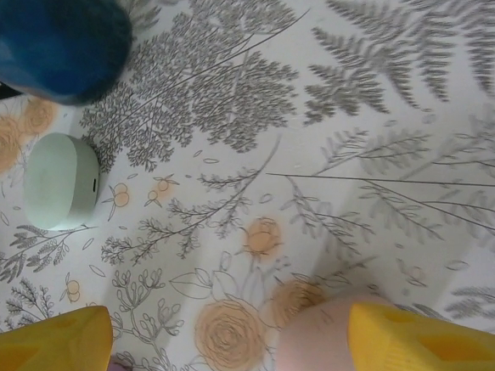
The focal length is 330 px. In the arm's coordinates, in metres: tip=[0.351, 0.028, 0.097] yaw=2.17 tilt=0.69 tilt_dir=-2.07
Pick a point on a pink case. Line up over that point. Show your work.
Pink case: pixel (317, 353)
Spot straight below the gripper: (284, 289)
Error right in the image ≈ 0.017 m
Error up in the image ≈ -0.023 m
Image right, in the arm's axes = (cos(yaw), sin(yaw)) = (cos(2.17), sin(2.17)) = (-0.564, 0.826)
Image up, in the arm's axes = (-sin(yaw), cos(yaw)) = (-0.826, -0.564)
Move = error right × image right + error up × image up = 0.017 × (-0.564, 0.826) + (-0.023) × (-0.826, -0.564) = (0.009, 0.027) m
Target = tip + move = (0.351, 0.028) + (0.009, 0.027) = (0.360, 0.055) m
Length of the move = √(0.009² + 0.027²) = 0.028 m
Lined up already (within 0.02 m)? 0.028 ≥ 0.02, so no
